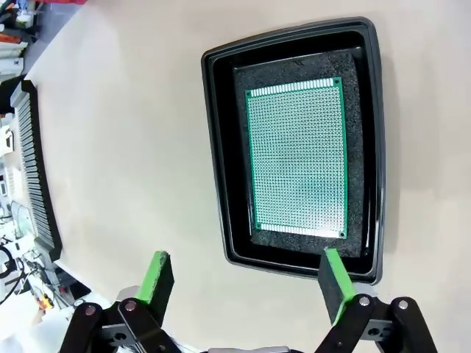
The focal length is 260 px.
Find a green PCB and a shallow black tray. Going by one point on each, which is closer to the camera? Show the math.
Green PCB: pixel (296, 118), depth ≈ 19.3 cm
Shallow black tray: pixel (354, 34), depth ≈ 14.5 cm
Compare the depths: 14.5 < 19.3
Closer: shallow black tray
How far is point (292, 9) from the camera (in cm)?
18.1
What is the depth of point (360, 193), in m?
0.18
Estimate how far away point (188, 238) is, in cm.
30.4
